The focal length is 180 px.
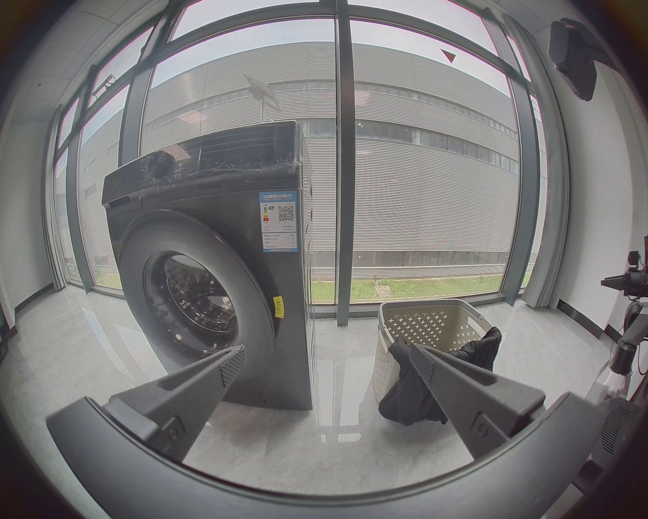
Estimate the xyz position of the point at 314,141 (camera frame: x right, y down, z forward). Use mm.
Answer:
(-46, -615, 807)

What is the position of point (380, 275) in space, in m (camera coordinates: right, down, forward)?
(0.355, 0.101, 1.051)

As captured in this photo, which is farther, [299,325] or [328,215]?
[328,215]

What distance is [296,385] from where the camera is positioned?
1.459 ft

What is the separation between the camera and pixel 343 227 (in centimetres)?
80.4

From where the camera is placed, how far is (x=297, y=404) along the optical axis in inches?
19.10

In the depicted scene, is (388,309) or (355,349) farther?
(355,349)

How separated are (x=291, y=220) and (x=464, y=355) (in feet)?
1.826

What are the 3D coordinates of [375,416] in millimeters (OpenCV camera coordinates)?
(184, 559, 478)

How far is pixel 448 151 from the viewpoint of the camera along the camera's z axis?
0.807 m

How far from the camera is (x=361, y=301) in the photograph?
1.103 metres

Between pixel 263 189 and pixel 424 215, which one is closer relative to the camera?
pixel 263 189

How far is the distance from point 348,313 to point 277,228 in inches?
34.35

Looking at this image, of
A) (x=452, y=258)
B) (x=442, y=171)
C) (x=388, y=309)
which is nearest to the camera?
(x=388, y=309)

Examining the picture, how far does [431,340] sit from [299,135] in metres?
0.842

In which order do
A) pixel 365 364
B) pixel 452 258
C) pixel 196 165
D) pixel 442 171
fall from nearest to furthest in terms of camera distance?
pixel 196 165 < pixel 365 364 < pixel 442 171 < pixel 452 258

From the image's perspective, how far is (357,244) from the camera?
3.239 ft

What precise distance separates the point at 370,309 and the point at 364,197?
2.210 ft

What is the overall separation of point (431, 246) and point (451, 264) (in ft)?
0.749

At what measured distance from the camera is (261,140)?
0.830ft

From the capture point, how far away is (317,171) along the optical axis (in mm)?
855

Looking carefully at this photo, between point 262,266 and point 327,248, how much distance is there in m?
0.665

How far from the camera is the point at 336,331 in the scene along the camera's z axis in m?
0.939
